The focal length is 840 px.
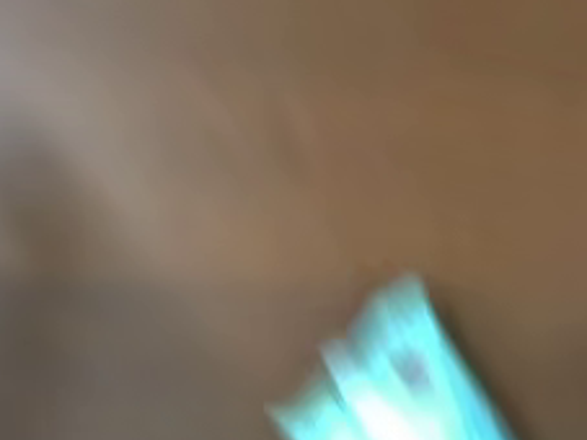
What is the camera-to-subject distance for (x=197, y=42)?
0.396m

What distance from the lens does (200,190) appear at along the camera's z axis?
39.0 centimetres

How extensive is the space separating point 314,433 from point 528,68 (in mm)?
191

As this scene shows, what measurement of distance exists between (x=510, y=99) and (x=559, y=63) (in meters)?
0.030

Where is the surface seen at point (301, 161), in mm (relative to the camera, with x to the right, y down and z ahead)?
(5, -27, 386)

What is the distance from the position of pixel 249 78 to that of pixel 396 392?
0.512ft

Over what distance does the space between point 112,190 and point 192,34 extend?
7.9cm

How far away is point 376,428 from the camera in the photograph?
1.141ft

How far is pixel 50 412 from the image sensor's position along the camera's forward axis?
38.6 cm

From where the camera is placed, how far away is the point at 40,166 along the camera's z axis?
0.398m

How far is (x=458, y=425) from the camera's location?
0.338 metres

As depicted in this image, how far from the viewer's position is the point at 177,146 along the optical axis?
0.393 metres

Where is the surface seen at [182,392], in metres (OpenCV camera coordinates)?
(-0.046, 0.074, 0.382)

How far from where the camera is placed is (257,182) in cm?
38.8

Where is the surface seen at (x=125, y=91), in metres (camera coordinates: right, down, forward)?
(-0.074, -0.059, 0.397)

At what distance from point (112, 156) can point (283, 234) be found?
0.084m

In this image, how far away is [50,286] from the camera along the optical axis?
15.42 inches

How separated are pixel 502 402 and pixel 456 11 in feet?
0.594
